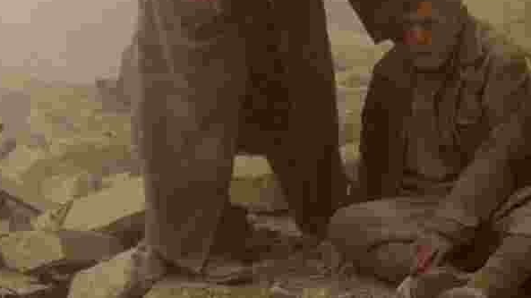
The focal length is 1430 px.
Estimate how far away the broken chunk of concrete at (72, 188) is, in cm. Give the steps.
Edge pixels: (45, 194), (98, 185)
Real span ≈ 25.7 cm
Span in the image = sqrt((98 - 45)^2 + (194 - 185)^2) = 54 px
Distance from the camera = focal length * real span / span in the image = 1430 * 25.7 / 54 = 680.6 cm
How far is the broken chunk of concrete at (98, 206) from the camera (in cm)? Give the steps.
Edge pixels: (64, 220), (143, 189)
Real span ≈ 36.3 cm
Span in the image = sqrt((143 - 64)^2 + (220 - 189)^2) = 85 px
Distance from the camera = focal length * real span / span in the image = 1430 * 36.3 / 85 = 610.7 cm
